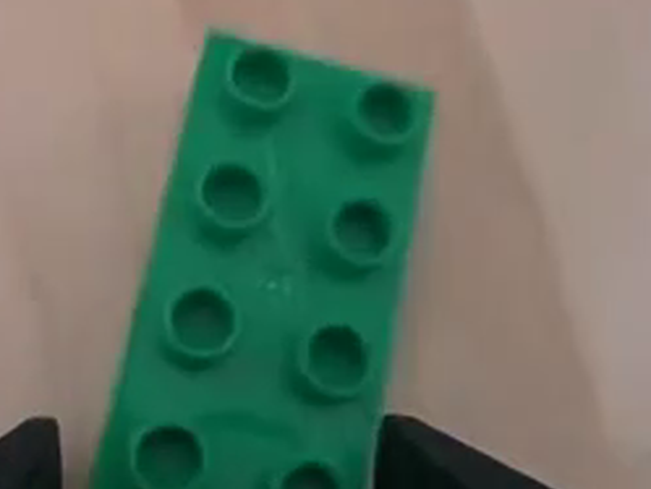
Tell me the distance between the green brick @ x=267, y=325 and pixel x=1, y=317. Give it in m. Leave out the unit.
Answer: 0.037
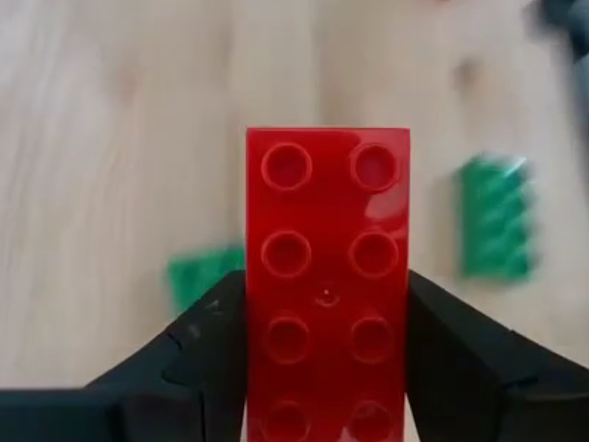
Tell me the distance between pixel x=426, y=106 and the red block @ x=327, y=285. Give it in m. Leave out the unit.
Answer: 0.211
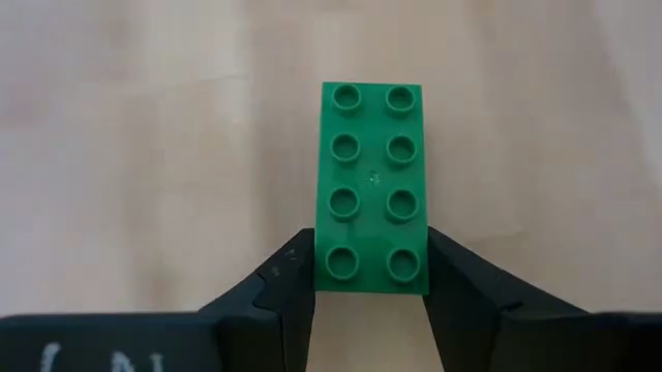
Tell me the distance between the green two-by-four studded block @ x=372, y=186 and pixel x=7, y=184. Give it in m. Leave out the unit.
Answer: 0.149
